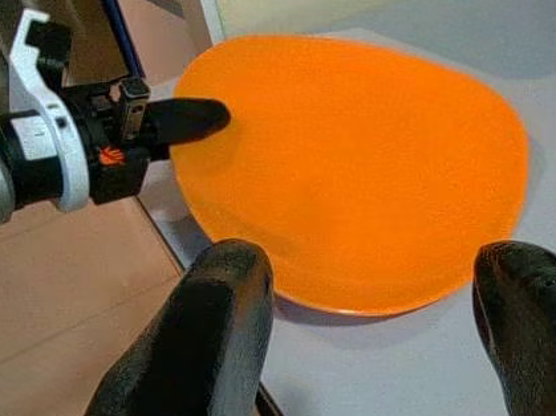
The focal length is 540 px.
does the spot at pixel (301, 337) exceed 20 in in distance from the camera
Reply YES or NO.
NO.
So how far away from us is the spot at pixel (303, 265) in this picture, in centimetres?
27.9 cm.
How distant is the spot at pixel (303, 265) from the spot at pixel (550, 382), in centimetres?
21.3 cm.
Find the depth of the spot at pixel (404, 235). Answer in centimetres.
28.5 cm.
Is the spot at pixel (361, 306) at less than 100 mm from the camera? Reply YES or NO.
NO.
